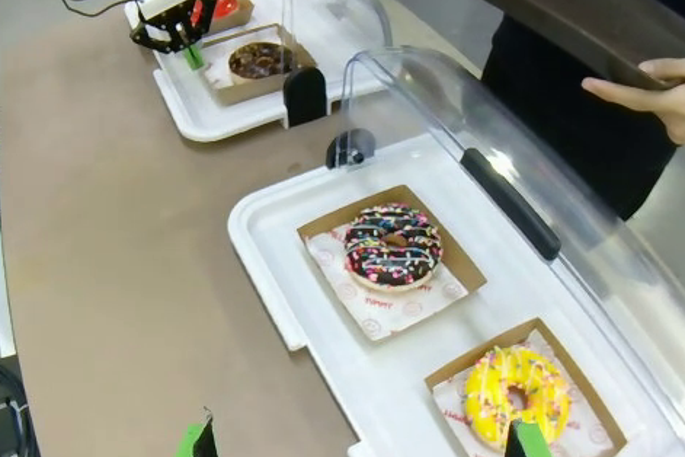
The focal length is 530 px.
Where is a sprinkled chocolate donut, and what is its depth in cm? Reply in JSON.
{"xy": [390, 242], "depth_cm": 49.3}
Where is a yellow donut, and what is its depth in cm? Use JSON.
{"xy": [514, 371], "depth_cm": 42.7}
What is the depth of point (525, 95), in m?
0.68
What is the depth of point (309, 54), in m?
0.57
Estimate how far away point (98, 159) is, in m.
0.60
